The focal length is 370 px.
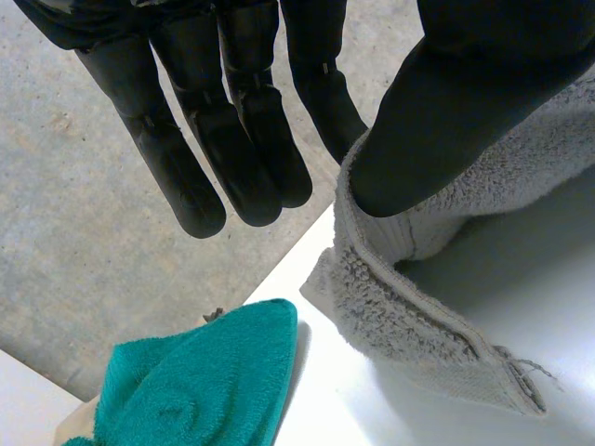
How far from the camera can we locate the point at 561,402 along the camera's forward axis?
0.169 meters

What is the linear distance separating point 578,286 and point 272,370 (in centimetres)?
22.9

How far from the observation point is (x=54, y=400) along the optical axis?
54.2cm

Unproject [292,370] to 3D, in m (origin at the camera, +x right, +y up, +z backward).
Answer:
(-0.006, -0.141, -0.355)

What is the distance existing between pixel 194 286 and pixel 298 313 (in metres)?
0.268

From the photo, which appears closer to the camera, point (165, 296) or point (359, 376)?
point (359, 376)

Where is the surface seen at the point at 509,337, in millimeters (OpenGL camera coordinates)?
(123, -65, -210)

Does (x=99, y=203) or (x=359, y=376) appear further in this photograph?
(x=99, y=203)

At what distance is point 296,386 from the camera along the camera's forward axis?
1.085ft

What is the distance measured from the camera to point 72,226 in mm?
574

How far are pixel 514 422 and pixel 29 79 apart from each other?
701 millimetres

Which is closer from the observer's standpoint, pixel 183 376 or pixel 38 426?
pixel 183 376

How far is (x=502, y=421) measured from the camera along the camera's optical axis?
18.1 cm

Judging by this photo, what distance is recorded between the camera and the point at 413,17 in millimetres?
706

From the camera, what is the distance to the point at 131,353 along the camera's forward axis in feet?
1.115

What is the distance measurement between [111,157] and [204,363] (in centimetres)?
41.4

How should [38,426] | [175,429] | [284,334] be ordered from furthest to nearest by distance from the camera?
1. [38,426]
2. [284,334]
3. [175,429]

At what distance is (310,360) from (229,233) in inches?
13.58

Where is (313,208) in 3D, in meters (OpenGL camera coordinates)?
(0.029, 0.033, -0.681)

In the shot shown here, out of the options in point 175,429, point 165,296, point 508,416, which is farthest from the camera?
point 165,296

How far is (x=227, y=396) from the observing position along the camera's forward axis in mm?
296

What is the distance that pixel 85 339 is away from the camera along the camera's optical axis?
0.594m

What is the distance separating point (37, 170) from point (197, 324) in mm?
352
